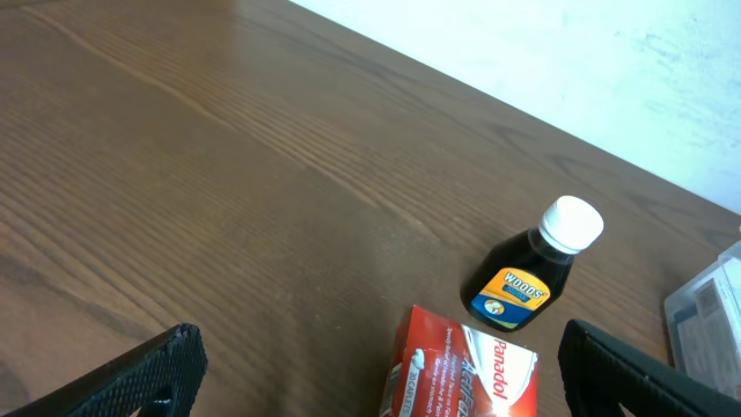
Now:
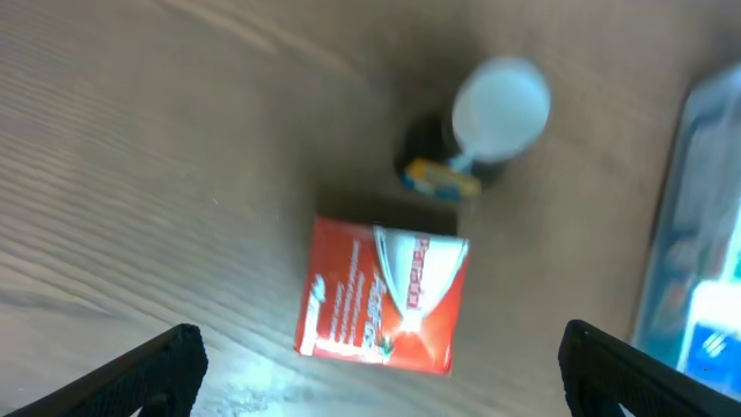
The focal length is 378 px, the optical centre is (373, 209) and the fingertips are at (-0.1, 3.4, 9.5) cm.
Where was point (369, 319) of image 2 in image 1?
[463, 396]
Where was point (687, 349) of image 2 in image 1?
out of view
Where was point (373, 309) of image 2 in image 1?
[465, 388]
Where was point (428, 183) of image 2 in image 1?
[499, 296]
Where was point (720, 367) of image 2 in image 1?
out of view
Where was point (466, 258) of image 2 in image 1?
[536, 364]
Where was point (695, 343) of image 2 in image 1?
out of view
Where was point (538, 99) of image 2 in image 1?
[596, 215]
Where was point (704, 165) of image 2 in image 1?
[696, 345]
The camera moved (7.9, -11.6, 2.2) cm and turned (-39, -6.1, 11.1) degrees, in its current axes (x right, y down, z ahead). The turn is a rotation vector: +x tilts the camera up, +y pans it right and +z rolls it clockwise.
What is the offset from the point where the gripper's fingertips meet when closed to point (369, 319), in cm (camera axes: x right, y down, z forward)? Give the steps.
Same point in image 1: (463, 396)
Lens distortion: small
With the camera's turn undone = (463, 396) rotated by (39, 6.1, -11.1) degrees = (508, 103)
Shift in y = 103 - 319 = -216 px
Pixels from centre = 103 - 209 = -106 px
Depth = (focal length * move down - pixels from centre * move ahead) / shift = (378 * (-11.6) - (-106) * 2.2) / (-216) = (-4384.8 - (-233.2)) / (-216) = -4151.6 / (-216) = 19.2 cm
Right of the camera = (x - centre x) * depth / focal length = (369 - 373) * 19.2 / 378 = -0.2 cm
Down from the camera = (y - centre y) * depth / focal length = (319 - 209) * 19.2 / 378 = 5.6 cm
From the fingertips = (right, down, depth) - fingertips = (-0.2, 5.6, 19.2) - (-0.1, 3.4, 9.5) = (-0.1, 2.2, 9.7) cm
Between the fingers? no
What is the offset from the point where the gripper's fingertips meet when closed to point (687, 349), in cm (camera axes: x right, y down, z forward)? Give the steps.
Same point in image 1: out of view, so can't triangulate
Depth: about 21.6 cm
Right of the camera: about 18.2 cm
Down from the camera: about 8.1 cm
From the fingertips = (right, down, depth) - fingertips = (18.2, 8.1, 21.6) - (-0.1, 3.4, 9.5) = (18.3, 4.7, 12.1) cm
Between the fingers? no
